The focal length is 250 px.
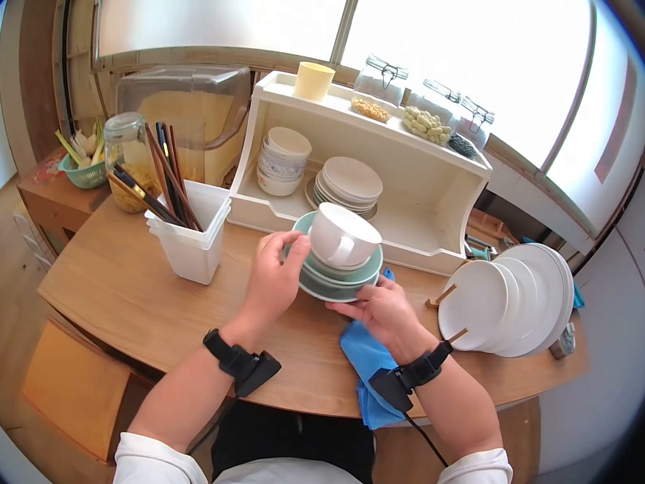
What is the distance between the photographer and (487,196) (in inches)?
35.14

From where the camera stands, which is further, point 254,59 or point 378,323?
point 254,59

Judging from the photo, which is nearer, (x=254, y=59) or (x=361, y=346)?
(x=361, y=346)

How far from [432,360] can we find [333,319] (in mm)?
199

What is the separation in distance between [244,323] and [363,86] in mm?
498

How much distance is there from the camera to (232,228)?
0.509 m

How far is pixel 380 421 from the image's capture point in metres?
0.301

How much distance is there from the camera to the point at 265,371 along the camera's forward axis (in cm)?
28.7

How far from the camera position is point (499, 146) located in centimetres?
60.6

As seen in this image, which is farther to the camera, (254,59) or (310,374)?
(254,59)

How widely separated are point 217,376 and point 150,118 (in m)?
0.592

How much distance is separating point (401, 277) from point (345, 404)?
0.309 meters

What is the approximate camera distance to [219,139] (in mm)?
463

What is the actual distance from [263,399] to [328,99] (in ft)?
1.921

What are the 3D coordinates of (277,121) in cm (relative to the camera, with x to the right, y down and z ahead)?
(-11.6, -32.2, 60.0)

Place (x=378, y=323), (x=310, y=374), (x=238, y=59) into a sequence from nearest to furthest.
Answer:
1. (x=378, y=323)
2. (x=310, y=374)
3. (x=238, y=59)

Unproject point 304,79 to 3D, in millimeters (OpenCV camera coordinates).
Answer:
(-30, -327, 424)

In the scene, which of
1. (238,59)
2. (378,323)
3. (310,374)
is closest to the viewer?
(378,323)

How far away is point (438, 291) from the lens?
521mm

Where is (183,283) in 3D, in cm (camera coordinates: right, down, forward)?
(-24.1, 7.3, 38.3)

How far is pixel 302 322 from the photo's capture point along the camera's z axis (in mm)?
405

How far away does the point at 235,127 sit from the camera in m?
0.504

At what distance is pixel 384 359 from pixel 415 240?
0.341 meters
